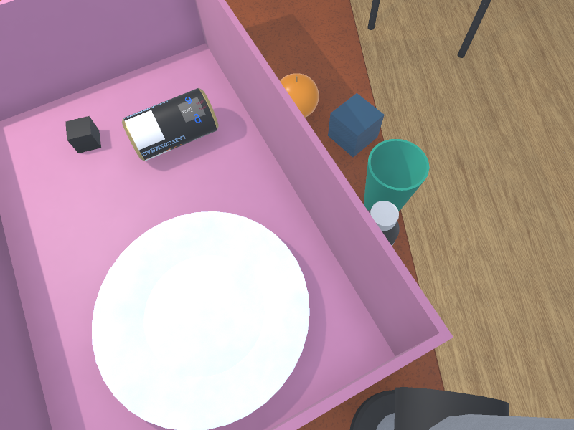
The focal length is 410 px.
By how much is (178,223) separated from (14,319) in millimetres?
221

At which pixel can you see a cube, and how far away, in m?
[82, 134], 0.593 m

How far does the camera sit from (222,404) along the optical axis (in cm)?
45.5

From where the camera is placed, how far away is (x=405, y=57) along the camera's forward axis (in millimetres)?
1637

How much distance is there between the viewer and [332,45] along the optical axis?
0.709 meters

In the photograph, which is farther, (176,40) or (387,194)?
(176,40)

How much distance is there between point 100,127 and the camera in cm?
64.0

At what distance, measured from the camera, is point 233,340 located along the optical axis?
0.495m

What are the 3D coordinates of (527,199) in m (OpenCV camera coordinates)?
(0.794, -0.051, 1.359)

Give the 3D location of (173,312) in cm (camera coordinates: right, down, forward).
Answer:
(-14.1, 12.2, 51.1)

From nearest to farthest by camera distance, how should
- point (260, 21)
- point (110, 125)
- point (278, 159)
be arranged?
point (278, 159) → point (110, 125) → point (260, 21)

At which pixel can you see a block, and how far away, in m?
[354, 125], 0.571 m

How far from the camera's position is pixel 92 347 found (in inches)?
19.66

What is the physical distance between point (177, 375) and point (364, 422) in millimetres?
216

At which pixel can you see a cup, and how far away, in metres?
[394,172], 0.543 metres

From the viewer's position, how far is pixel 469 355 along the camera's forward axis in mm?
1156

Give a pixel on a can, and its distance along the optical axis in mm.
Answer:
(171, 124), 568 mm

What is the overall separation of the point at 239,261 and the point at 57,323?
9.33 inches

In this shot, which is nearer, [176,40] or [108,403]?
[108,403]

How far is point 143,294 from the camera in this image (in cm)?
52.0

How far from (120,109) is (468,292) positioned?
1.072 meters
